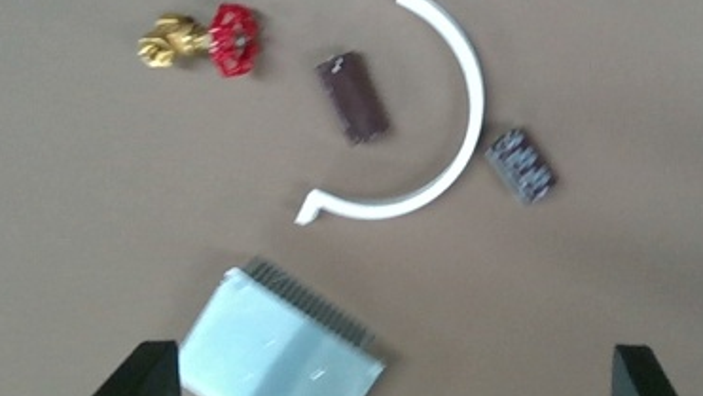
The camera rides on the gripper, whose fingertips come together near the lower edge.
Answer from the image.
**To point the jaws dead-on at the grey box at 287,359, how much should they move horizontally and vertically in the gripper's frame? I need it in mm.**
left 101 mm, down 150 mm

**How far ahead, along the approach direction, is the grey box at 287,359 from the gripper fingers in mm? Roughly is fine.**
349 mm

